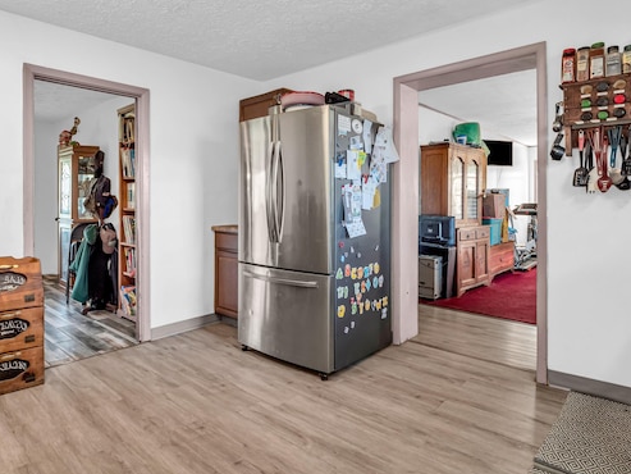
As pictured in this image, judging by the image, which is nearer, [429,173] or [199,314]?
[199,314]

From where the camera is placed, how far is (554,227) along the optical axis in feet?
8.73

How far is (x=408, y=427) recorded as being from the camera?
227cm

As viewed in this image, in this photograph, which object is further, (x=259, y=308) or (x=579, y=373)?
(x=259, y=308)

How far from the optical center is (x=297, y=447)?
2.08 metres

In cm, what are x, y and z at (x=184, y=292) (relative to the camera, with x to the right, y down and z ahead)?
(-121, 51, 384)

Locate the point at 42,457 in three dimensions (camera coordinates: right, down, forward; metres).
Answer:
(-1.28, 1.03, 1.97)

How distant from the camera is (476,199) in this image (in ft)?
19.7

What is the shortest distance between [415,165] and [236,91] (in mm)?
1982

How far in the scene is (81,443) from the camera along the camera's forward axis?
82.0 inches

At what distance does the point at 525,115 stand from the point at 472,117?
758 millimetres

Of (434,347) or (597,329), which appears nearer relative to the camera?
(597,329)

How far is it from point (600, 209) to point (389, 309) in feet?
5.30

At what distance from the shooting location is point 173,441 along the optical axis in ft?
6.96

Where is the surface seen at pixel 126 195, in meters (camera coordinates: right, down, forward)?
(-1.98, -0.44, 4.27)

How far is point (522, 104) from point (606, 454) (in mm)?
4595

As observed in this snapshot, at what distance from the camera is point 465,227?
5.53m

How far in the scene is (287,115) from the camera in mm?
2882

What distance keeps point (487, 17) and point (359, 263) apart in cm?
192

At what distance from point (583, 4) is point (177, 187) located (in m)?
3.26

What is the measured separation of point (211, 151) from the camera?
401 centimetres

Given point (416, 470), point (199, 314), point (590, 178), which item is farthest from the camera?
point (199, 314)

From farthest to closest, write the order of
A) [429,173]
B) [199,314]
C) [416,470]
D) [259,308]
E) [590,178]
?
[429,173] > [199,314] > [259,308] > [590,178] > [416,470]
